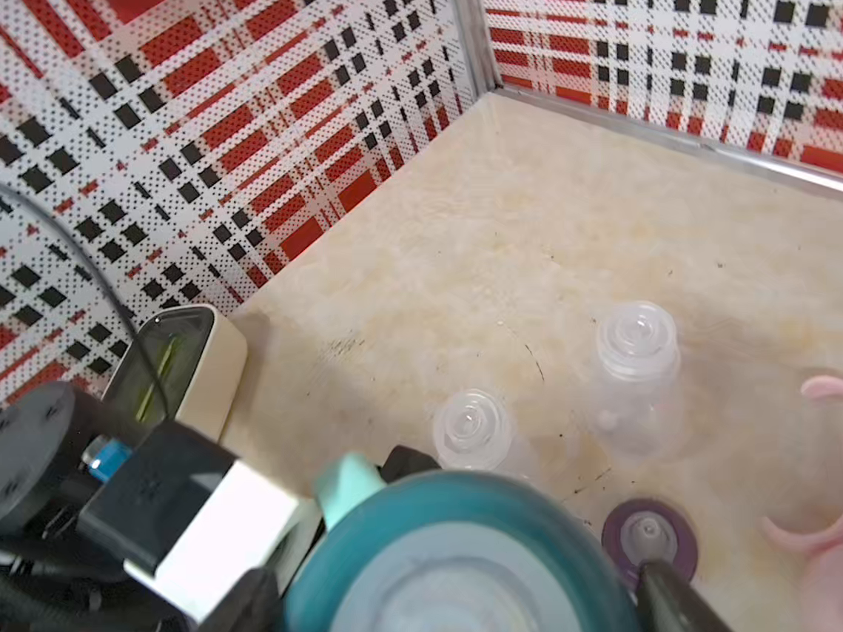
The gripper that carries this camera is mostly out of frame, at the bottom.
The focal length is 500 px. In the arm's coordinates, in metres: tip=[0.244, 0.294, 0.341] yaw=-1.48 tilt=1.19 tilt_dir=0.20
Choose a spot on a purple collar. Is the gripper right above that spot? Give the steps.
Purple collar: pixel (650, 533)
Going straight down, the gripper lands at: (455, 609)
Offset right in the picture: about 0.071 m
Offset up in the picture: about 0.114 m
Picture right, in the arm's axes = (cos(yaw), sin(yaw)) = (cos(-1.48), sin(-1.48)) = (0.091, -0.996)
Picture up, in the arm's axes = (-sin(yaw), cos(yaw)) = (0.996, 0.091)
Move = offset right * picture right + offset up * picture up = 0.071 * (0.091, -0.996) + 0.114 * (0.996, 0.091) = (0.120, -0.060) m
New position = tip + move = (0.244, 0.294) + (0.120, -0.060) = (0.364, 0.234) m
Length of the move = sqrt(0.120^2 + (-0.060)^2) = 0.134 m
Lined up (within 0.02 m)? 0.134 >= 0.02, so no
